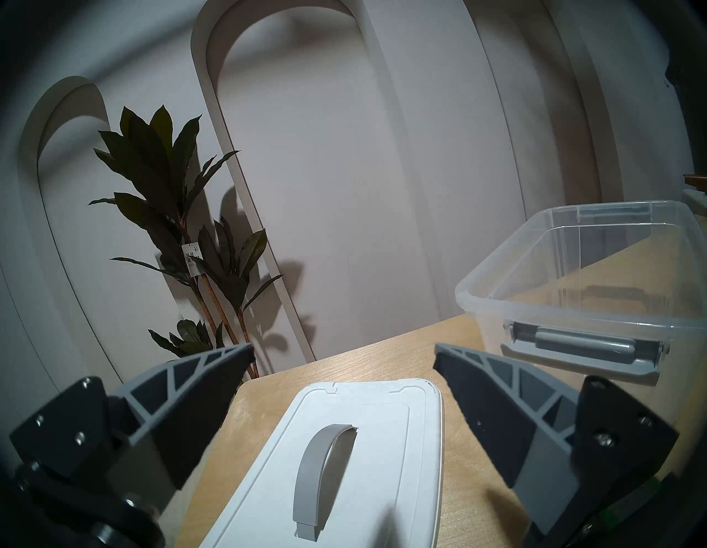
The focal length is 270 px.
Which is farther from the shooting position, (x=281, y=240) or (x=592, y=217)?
(x=281, y=240)

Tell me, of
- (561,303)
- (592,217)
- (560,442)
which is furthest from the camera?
(561,303)

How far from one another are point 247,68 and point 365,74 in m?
0.59

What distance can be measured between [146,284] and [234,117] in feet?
3.38

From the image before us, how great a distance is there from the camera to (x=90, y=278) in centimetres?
136.8

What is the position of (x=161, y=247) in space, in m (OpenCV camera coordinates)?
(-0.679, -0.089, 0.910)

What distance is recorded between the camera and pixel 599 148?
4.470ft

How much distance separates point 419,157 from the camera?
118.2cm

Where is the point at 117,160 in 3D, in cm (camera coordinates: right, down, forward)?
(-77.5, -37.4, 76.0)

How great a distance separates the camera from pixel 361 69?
4.041 feet

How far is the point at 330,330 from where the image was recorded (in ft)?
5.08

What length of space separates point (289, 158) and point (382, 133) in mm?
486

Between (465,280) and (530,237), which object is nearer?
(465,280)

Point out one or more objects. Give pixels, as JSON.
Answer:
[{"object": "clear storage container", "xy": [516, 276]}]

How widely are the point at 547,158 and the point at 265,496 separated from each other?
6.381ft

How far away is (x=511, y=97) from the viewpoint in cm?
132.6

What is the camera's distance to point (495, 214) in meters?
1.27

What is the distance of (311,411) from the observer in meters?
0.35
